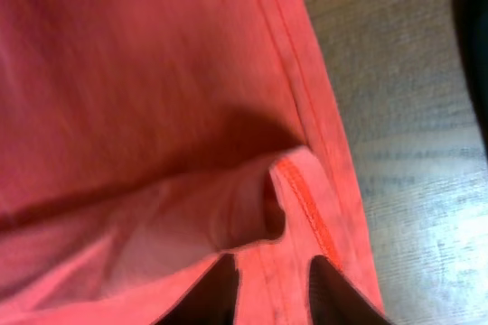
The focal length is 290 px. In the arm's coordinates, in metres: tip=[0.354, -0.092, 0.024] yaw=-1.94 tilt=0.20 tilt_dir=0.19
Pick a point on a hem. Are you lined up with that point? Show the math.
Hem: at (293, 217)
Where the gripper would land: (279, 227)
Offset right in the picture: about 0.006 m
Offset up in the picture: about 0.004 m
Picture right, in the arm's axes = (cos(yaw), sin(yaw)) = (cos(-1.94), sin(-1.94)) = (-0.361, -0.933)
Picture up, in the arm's axes = (-sin(yaw), cos(yaw)) = (0.933, -0.361)
Move = offset right * picture right + offset up * picture up = 0.006 * (-0.361, -0.933) + 0.004 * (0.933, -0.361) = (0.002, -0.007) m
Target = tip + move = (0.354, -0.092) + (0.002, -0.007) = (0.356, -0.099) m
Distance to move = sqrt(0.002^2 + (-0.007)^2) = 0.007 m
Lined up (within 0.02 m)? 0.007 < 0.02, so yes
